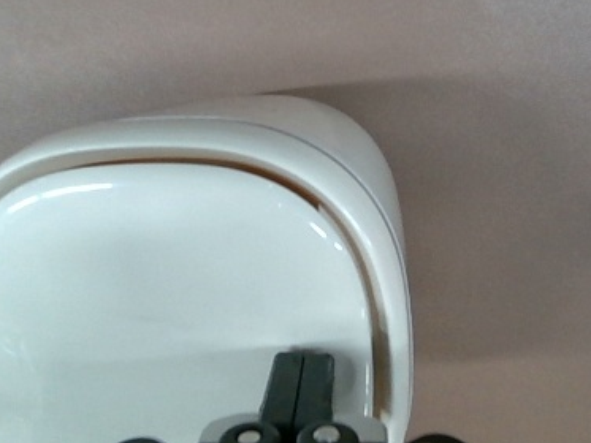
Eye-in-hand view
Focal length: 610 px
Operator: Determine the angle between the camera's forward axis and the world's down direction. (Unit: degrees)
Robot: 20°
